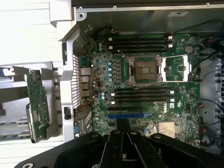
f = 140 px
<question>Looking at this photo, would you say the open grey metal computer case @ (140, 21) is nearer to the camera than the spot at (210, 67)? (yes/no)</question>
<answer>yes</answer>
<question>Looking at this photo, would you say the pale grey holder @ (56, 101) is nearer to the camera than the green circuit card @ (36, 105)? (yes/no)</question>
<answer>no</answer>
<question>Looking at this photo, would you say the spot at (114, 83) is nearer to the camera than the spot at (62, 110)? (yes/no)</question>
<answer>no</answer>
